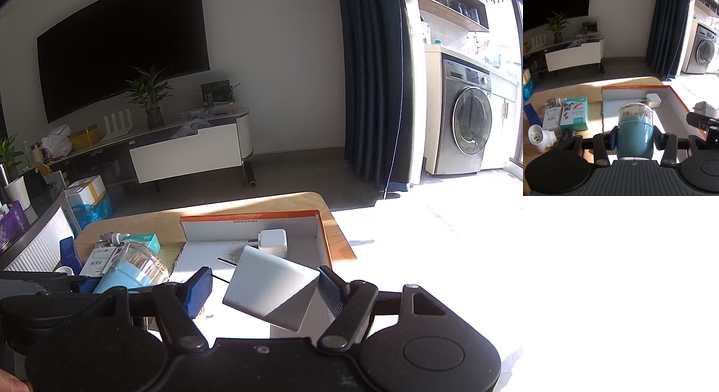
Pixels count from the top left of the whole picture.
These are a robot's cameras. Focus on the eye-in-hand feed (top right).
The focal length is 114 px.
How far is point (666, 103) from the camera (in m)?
0.315
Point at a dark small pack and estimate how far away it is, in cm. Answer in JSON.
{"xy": [567, 134], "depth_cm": 18.8}
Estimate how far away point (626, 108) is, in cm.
12.8
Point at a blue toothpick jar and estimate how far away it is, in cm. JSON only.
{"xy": [635, 131], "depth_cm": 10.9}
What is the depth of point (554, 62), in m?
0.754
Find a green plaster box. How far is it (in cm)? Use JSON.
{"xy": [575, 113], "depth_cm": 21.7}
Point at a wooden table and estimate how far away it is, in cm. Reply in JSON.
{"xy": [560, 91], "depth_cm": 30.9}
